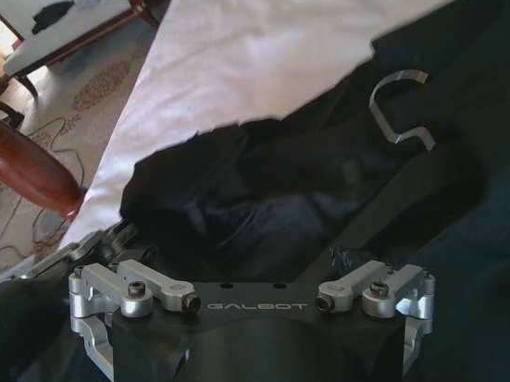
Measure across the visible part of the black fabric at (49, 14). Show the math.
Actual size: about 40.9 cm
Edges: (35, 23), (71, 2)
Size in pixels = sqrt((71 - 35)^2 + (23 - 2)^2) = 42 px
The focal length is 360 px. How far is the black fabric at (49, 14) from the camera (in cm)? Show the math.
Distance = focal length * actual size / size in pixels = 360 * 40.9 / 42 = 350.6 cm
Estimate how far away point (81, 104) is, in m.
2.711
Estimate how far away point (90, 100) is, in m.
2.694
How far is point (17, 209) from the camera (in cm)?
211.7
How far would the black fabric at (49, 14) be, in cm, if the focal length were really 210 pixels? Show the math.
Distance = focal length * actual size / size in pixels = 210 * 40.9 / 42 = 204.5 cm
